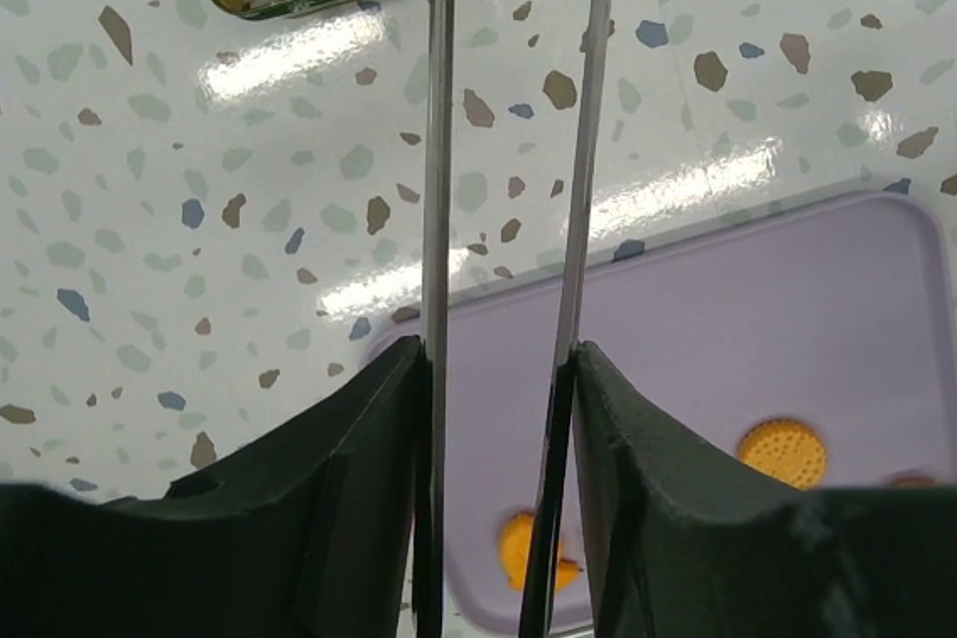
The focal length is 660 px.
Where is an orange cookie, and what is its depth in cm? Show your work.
Location: (783, 449)
Opposite edges: (749, 432), (825, 467)
Apparent size = √((825 - 749)² + (467 - 432)²) = 84 px
Real size ≈ 4.7 cm
Distance = focal length · real size / apparent size = 660 · 4.7 / 84 = 36.9 cm
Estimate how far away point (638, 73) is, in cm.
31.1
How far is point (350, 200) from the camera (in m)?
0.332
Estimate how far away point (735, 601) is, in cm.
4.5
